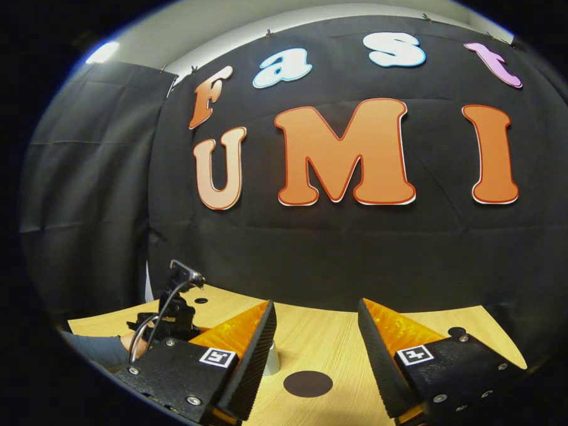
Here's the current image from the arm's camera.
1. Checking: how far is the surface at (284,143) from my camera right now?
20.4 inches
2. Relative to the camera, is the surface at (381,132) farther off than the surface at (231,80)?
No
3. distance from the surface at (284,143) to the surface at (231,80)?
18.5 inches
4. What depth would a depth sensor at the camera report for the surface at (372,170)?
16.1 inches
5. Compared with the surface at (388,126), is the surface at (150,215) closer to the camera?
No
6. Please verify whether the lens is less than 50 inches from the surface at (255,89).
Yes
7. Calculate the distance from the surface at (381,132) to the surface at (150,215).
37.7 inches
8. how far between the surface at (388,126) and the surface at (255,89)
18.7 inches
